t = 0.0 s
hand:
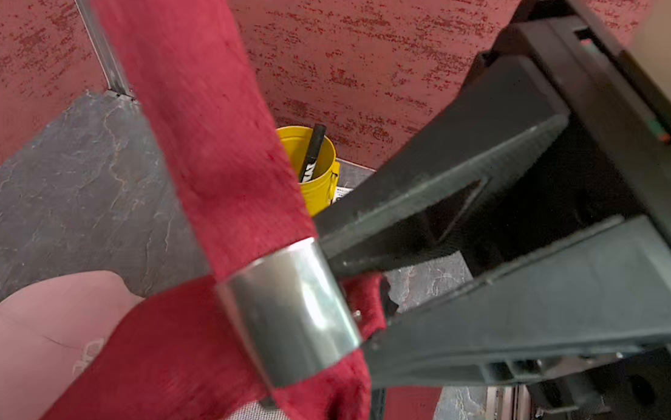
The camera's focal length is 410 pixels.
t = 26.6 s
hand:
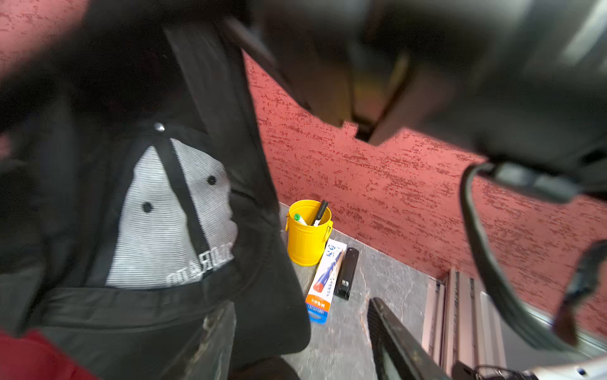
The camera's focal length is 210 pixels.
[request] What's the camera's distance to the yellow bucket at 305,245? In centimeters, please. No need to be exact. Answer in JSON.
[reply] {"value_cm": 48}
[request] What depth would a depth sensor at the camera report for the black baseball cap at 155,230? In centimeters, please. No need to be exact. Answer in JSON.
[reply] {"value_cm": 20}
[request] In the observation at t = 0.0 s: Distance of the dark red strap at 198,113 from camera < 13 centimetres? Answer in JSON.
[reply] {"value": true}
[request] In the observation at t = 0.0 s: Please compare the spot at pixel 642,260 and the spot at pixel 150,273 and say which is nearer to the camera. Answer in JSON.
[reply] {"value": "spot at pixel 642,260"}
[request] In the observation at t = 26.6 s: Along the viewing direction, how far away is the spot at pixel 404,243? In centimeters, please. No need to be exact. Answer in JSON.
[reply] {"value_cm": 58}
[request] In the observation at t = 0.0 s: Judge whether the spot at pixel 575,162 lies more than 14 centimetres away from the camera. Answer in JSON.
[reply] {"value": false}
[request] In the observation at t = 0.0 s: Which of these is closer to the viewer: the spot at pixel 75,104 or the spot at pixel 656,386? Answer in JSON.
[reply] {"value": "spot at pixel 656,386"}
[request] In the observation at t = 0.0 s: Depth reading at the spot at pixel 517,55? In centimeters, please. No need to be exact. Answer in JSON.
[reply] {"value_cm": 10}
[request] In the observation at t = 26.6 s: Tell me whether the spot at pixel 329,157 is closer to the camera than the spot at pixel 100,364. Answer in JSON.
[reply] {"value": false}
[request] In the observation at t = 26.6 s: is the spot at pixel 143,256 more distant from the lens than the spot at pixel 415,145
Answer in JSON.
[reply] {"value": false}
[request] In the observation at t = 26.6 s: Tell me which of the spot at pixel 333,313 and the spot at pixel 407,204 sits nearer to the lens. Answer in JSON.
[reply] {"value": "spot at pixel 333,313"}
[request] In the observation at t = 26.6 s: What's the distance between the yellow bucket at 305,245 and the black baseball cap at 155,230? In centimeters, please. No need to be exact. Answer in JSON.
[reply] {"value_cm": 33}
